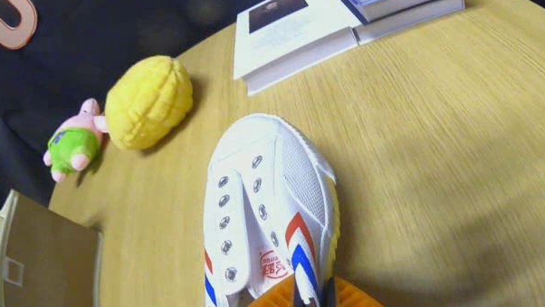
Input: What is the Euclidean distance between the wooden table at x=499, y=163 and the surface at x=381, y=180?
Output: 98 mm
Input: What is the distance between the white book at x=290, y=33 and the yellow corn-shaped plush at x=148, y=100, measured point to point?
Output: 221 mm
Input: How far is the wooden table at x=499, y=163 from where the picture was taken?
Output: 178 mm
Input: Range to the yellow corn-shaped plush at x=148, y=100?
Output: 385 mm
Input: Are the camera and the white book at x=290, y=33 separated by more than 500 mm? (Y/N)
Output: N
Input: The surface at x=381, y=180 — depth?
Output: 226 mm
